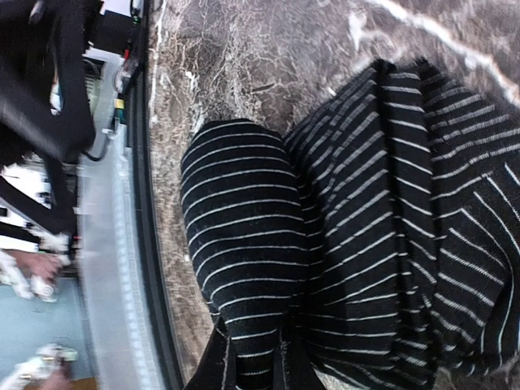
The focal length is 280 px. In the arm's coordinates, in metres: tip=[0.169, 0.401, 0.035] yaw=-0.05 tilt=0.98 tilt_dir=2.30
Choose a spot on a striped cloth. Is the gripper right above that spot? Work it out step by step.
Striped cloth: at (385, 249)
Going straight down, the gripper lands at: (297, 322)
Gap right in the image ≈ 0.047 m
Gap up in the image ≈ 0.031 m
Image right, in the arm's axes = (cos(yaw), sin(yaw)) = (cos(-0.05), sin(-0.05)) = (0.999, -0.050)
Image up, in the arm's axes = (-sin(yaw), cos(yaw)) = (0.050, 0.999)
Move = gap right · image right + gap up · image up = 0.047 · (0.999, -0.050) + 0.031 · (0.050, 0.999) = (0.049, 0.029) m
New position = tip + move = (0.169, 0.401) + (0.049, 0.029) = (0.218, 0.430) m
Length of the move = √(0.049² + 0.029²) = 0.057 m
Lined up (within 0.02 m)? 0.057 ≥ 0.02, so no
